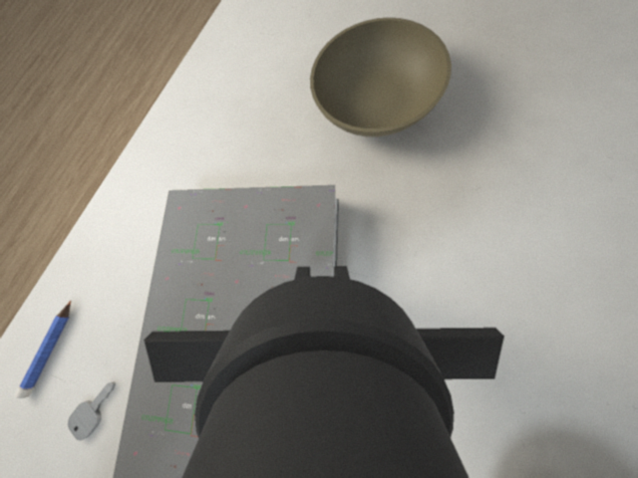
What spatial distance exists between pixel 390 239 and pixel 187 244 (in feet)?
0.527

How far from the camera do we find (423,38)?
0.716 feet

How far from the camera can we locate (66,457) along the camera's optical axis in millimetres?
212

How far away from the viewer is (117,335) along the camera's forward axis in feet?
0.756

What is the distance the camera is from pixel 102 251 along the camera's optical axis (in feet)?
0.835

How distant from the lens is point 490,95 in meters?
0.224

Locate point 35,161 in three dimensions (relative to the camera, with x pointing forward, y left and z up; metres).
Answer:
(1.285, 1.389, 0.378)

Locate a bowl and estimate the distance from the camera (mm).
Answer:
(380, 76), 243 mm

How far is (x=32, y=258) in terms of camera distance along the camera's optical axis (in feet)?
3.758

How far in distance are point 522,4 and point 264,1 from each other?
261 mm

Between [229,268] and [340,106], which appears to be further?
[340,106]

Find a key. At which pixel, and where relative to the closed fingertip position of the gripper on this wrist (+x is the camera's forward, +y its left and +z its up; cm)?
[88,414], offset (4.5, 19.0, -12.1)

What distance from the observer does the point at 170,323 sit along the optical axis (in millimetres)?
194

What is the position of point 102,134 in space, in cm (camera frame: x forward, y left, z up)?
(125.1, 103.4, 49.7)

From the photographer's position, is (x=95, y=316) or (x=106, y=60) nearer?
(x=95, y=316)

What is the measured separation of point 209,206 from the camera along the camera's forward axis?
0.212m

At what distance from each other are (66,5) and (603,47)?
250.8 centimetres

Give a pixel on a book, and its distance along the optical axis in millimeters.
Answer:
[210, 292], 194 millimeters

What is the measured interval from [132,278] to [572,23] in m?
0.451

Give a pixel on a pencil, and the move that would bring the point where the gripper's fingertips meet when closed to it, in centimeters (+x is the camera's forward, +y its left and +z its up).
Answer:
[43,353], offset (6.1, 24.3, -7.7)

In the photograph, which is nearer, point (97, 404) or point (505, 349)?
point (505, 349)
